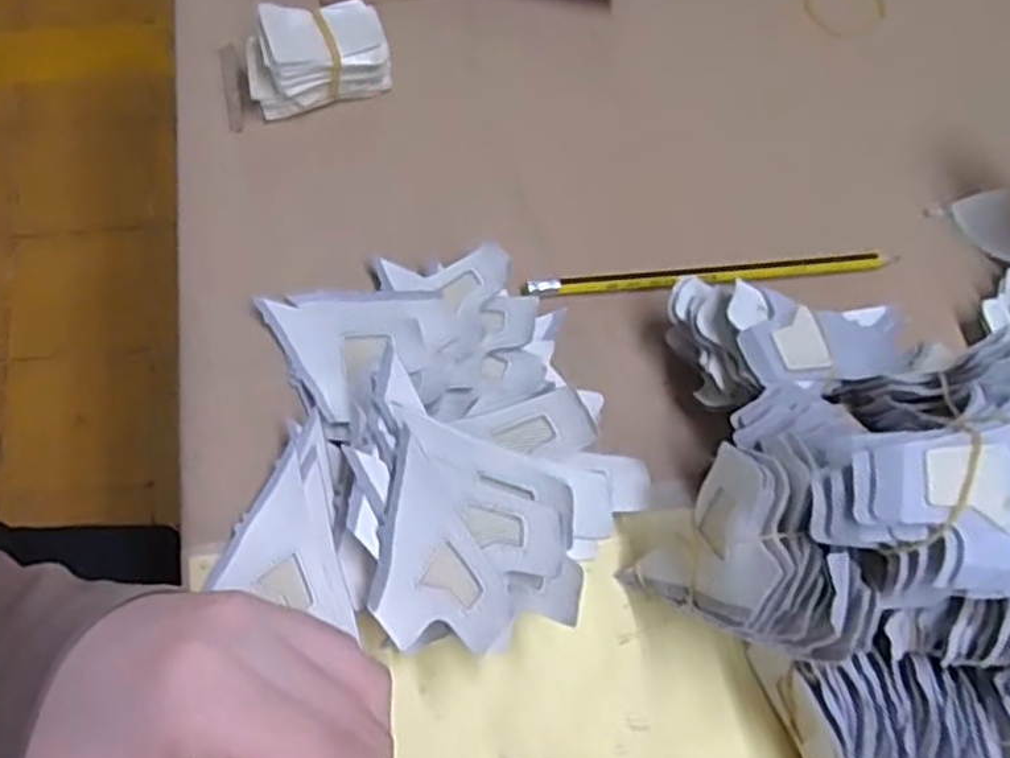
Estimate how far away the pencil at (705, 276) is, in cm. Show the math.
Edges: (522, 293), (887, 261)
Actual size across the view ≈ 17.0 cm
Apparent size = √((887 - 522)² + (293 - 261)²) = 366 px
Focal length ≈ 870 px
Distance = focal length × actual size / apparent size = 870 × 17.0 / 366 = 40.4 cm
